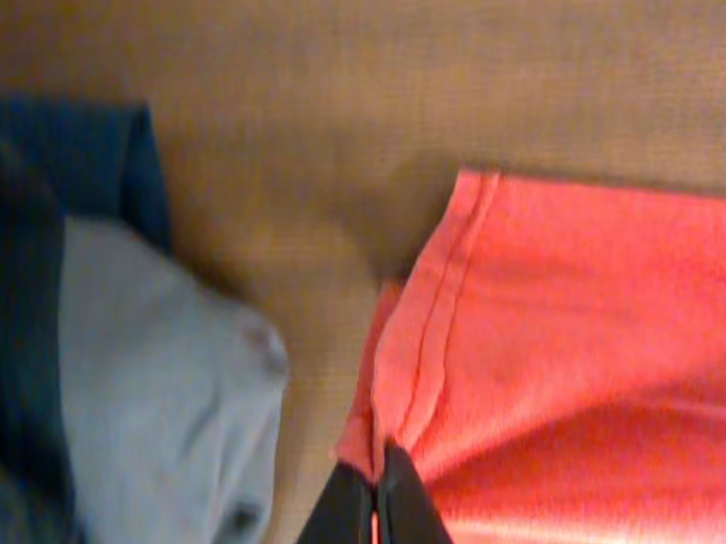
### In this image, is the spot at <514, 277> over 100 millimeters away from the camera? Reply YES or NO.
YES

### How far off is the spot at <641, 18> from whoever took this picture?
197 millimeters

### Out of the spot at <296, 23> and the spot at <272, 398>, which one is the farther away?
the spot at <296, 23>

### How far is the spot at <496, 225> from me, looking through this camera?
201 millimeters

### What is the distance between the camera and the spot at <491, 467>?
179 millimeters

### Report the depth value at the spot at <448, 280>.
197 millimeters

